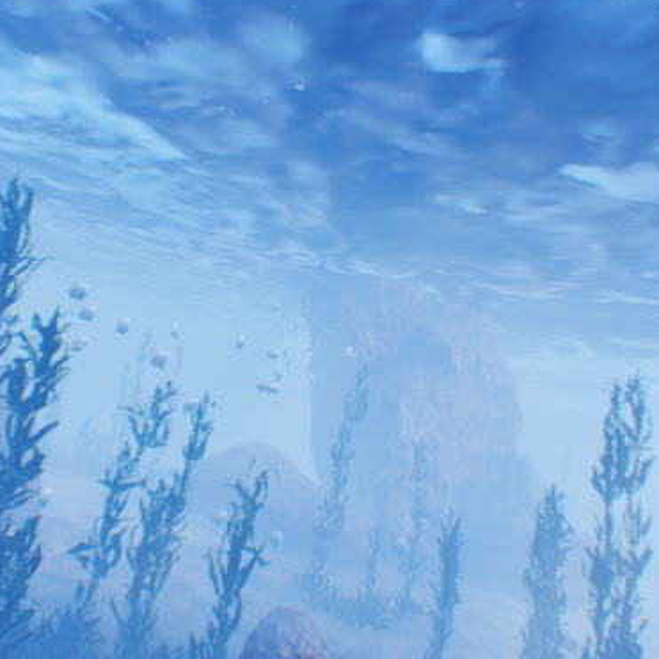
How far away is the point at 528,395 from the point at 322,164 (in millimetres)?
54611

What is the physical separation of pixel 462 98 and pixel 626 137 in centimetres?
368

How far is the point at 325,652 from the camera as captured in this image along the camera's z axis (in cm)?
1099

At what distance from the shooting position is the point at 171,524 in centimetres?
1188

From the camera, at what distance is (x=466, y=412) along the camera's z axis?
28.1 metres

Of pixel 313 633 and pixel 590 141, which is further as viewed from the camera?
pixel 590 141

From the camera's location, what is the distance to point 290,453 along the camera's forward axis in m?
78.0

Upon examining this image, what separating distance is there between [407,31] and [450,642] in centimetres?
1676

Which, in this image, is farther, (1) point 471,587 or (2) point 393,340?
(2) point 393,340

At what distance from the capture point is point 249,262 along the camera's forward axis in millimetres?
30318

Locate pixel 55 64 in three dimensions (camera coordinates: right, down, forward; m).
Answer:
(-6.96, -6.77, 13.97)

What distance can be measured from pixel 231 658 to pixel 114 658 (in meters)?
2.91

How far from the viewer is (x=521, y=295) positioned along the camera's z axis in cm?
2593

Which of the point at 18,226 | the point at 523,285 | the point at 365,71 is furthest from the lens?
the point at 523,285

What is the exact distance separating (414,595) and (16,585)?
16.1 meters

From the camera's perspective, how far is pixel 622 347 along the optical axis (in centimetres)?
3189

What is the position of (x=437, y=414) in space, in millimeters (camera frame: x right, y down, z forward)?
(5026, 3843, 26773)

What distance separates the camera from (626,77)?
1024 cm

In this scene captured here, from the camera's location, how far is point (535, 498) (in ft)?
97.3

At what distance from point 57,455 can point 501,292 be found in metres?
27.8

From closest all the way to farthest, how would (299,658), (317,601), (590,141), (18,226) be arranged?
(18,226), (299,658), (590,141), (317,601)

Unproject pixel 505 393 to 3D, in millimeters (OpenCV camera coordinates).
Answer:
(8987, 3145, 29420)

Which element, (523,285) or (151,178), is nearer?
(151,178)
